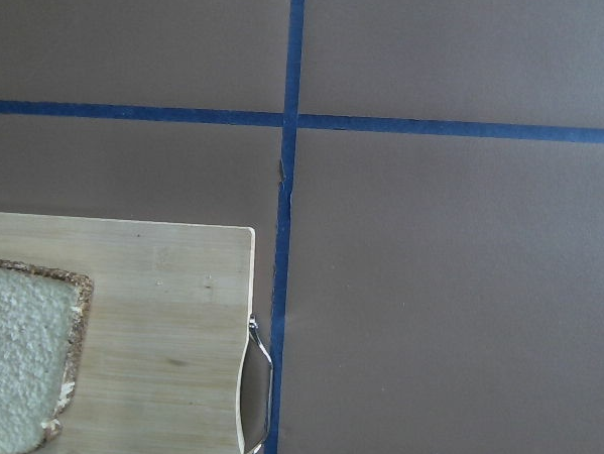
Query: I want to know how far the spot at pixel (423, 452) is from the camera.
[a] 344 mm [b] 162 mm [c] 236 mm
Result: a
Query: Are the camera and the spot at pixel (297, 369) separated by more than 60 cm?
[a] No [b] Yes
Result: a
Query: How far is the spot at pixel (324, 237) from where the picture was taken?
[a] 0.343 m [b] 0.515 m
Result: a
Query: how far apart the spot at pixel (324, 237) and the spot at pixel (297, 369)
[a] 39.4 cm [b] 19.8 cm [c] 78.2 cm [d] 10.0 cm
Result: d
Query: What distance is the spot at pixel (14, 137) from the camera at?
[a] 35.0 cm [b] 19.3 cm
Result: a
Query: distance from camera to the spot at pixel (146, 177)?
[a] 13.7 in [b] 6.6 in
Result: a
